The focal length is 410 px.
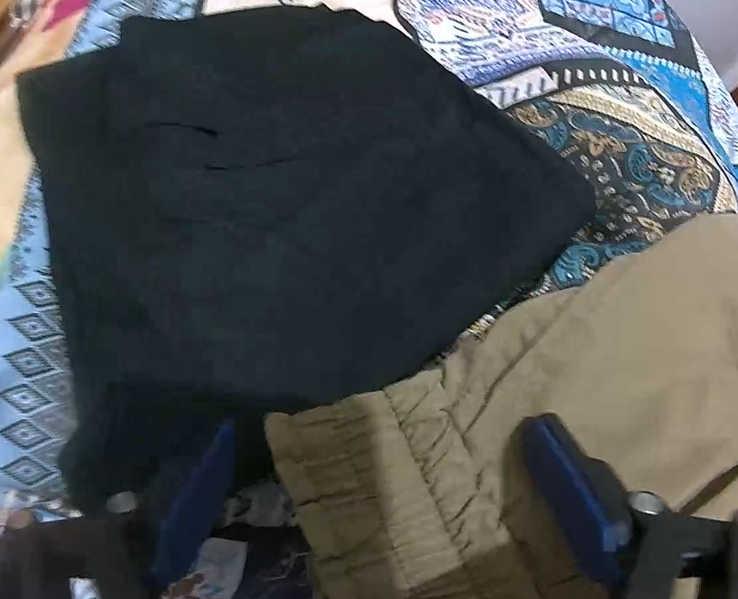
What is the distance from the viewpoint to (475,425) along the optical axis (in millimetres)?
98

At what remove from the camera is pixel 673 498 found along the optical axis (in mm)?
76

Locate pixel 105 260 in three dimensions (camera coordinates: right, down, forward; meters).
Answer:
(-0.108, -0.016, 0.141)

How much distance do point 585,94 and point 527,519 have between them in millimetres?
245

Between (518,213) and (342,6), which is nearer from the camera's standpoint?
(518,213)

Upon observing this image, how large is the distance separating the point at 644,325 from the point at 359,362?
0.332 feet

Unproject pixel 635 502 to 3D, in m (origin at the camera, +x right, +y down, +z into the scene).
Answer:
(0.052, 0.040, 0.060)

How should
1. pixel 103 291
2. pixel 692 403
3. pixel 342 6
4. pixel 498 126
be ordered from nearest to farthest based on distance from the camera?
1. pixel 692 403
2. pixel 103 291
3. pixel 498 126
4. pixel 342 6

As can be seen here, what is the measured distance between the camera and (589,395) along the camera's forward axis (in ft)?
0.312

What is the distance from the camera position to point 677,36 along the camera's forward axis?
317mm

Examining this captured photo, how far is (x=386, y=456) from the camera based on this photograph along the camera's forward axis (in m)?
0.095

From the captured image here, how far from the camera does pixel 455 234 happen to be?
0.570 ft

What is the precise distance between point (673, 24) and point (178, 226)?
0.587 metres

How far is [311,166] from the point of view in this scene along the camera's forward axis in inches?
7.31

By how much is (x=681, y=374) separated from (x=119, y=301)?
19.6 centimetres

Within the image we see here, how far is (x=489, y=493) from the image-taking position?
0.287ft

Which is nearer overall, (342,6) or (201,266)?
(201,266)

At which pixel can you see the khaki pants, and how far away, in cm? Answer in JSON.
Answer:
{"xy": [615, 374], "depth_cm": 9.6}
